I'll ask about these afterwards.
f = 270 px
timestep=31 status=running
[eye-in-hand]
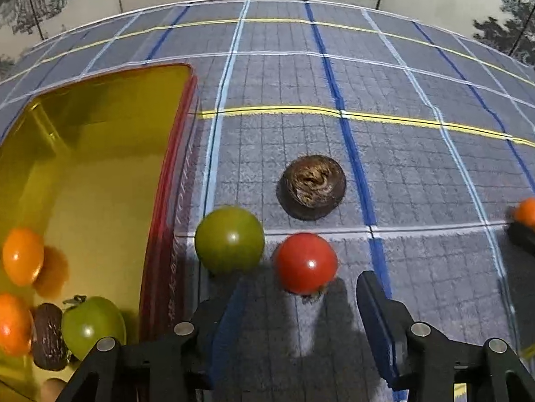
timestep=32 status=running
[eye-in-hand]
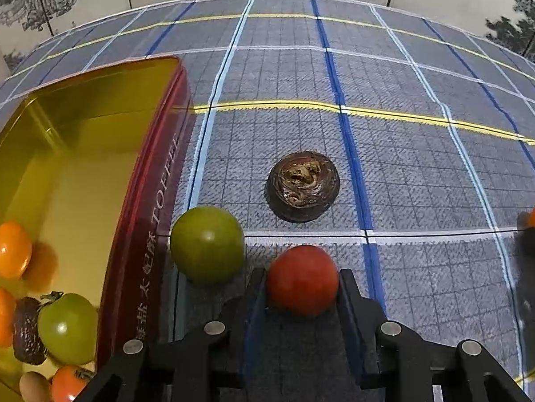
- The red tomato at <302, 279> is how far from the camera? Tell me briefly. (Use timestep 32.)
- That's 4.0 inches.
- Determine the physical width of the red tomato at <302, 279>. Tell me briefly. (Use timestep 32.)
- I'd say 1.2 inches.
